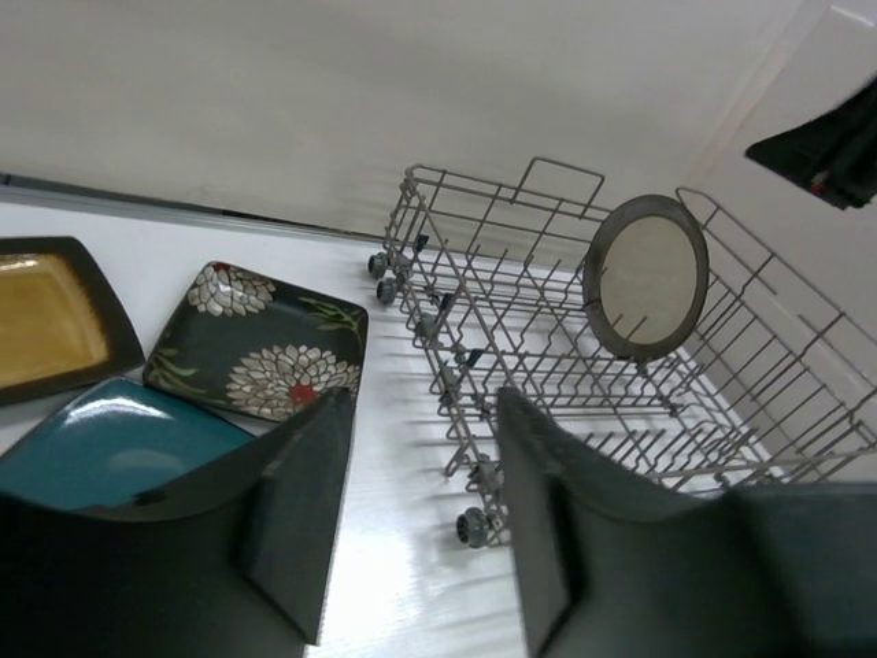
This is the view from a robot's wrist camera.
1. where is the teal plate near <126, 437> relative to the flowered black plate near <254, 343> in camera left/right, up/down, forward/back terms? Report lengths in inches. Count right and down and forward as positive.
[-2.1, +2.8, -5.4]
2. Destination is the flowered black plate near <254, 343>. Moving the rack near <765, 398> there: closer to the camera or farther from the camera?
closer
3. Is the flowered black plate near <254, 343> under 3 in across?
no
4. The teal plate near <126, 437> is the target. Which way does the rack near <765, 398> have to move in the image to reach it, right or left?
left
